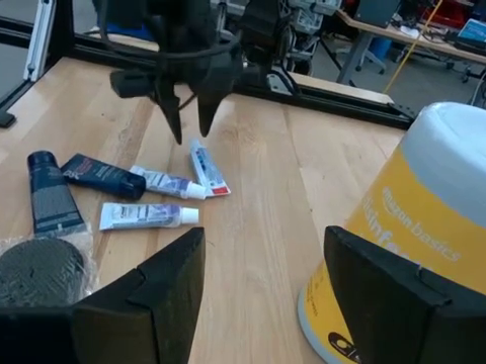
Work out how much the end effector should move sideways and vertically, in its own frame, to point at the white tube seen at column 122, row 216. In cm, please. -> 12.5 centimetres left, 9.6 centimetres down
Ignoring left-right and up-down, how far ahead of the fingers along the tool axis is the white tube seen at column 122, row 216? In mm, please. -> 208 millimetres
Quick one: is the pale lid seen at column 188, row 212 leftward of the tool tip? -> Yes
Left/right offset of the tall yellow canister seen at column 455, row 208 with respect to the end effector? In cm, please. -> 10.6 centimetres right
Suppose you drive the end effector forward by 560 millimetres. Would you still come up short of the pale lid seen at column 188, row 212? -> No
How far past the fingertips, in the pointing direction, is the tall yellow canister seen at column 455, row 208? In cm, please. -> 6.0 centimetres
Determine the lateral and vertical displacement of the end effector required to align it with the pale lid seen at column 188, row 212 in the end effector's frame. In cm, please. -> 5.9 centimetres left, 9.9 centimetres down
